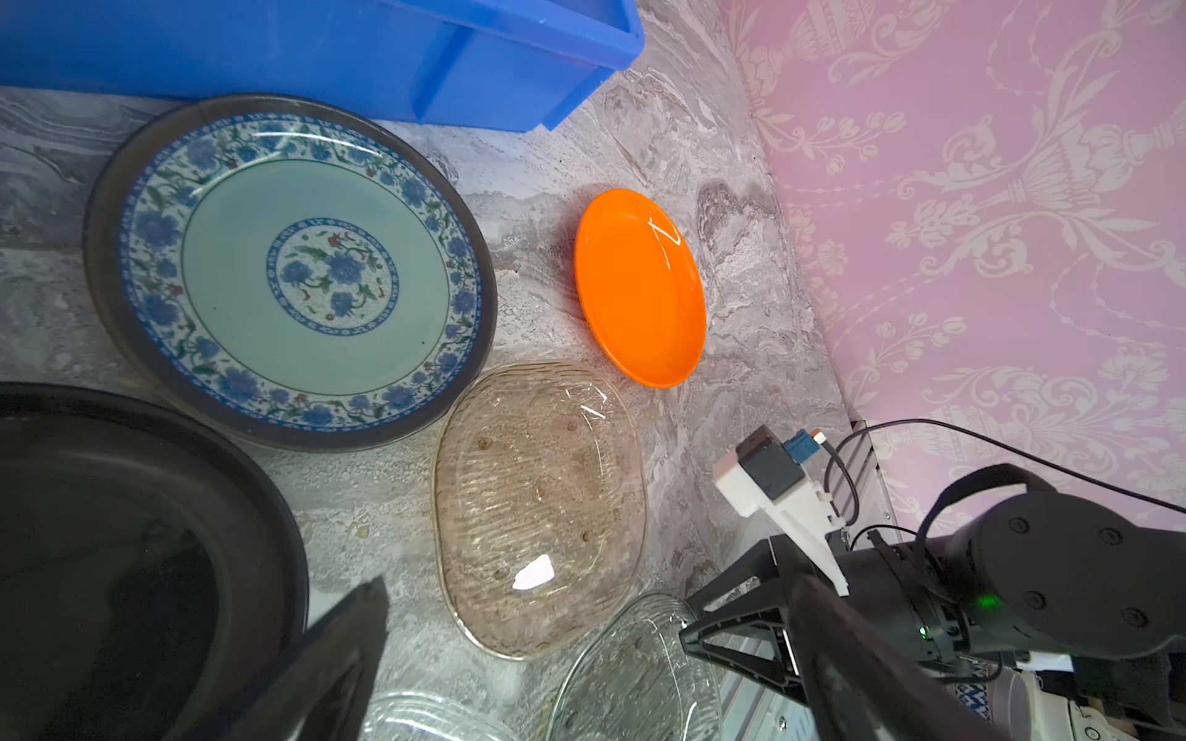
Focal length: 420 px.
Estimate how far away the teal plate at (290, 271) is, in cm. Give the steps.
Real size ≈ 14.5 cm
Edge pixels: (226, 429), (354, 115)
Apparent size = sqrt((354 - 226)^2 + (429 - 115)^2) = 339 px
Depth = focal length * real size / apparent size = 420 * 14.5 / 339 = 18.0 cm
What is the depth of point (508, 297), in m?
0.262
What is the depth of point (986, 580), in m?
0.176
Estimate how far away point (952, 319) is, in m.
0.556
